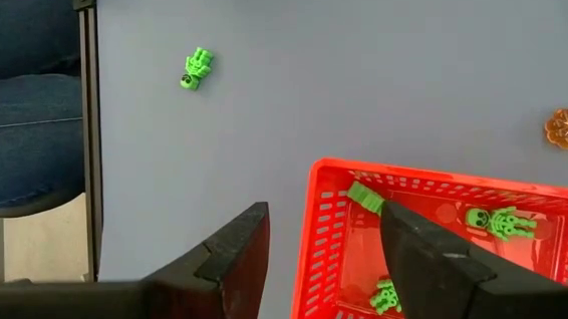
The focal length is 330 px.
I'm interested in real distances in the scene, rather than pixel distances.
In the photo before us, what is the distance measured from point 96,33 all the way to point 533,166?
0.375m

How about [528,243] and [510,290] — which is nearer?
[510,290]

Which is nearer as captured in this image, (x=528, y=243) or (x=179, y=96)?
(x=528, y=243)

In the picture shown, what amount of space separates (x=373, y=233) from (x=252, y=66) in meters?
0.152

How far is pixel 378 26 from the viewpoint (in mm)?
218

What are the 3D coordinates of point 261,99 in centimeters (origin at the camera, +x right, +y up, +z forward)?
(-1.7, 4.5, 24.9)

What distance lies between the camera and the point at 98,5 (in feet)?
1.052

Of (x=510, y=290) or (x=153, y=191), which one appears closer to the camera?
(x=510, y=290)

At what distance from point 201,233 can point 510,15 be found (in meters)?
0.260

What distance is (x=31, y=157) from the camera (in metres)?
0.343

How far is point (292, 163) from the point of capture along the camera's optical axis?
0.778ft

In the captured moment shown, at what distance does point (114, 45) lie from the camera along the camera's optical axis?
310 millimetres

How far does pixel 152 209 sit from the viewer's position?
284 millimetres

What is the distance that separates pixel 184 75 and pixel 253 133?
76mm

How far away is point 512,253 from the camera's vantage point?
0.594ft

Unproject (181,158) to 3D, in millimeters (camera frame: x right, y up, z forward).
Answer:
(-86, 0, 275)

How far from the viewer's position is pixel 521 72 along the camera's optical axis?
0.608 ft

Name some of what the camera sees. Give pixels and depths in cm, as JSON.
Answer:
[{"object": "red tray", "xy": [446, 210], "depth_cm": 19.5}]
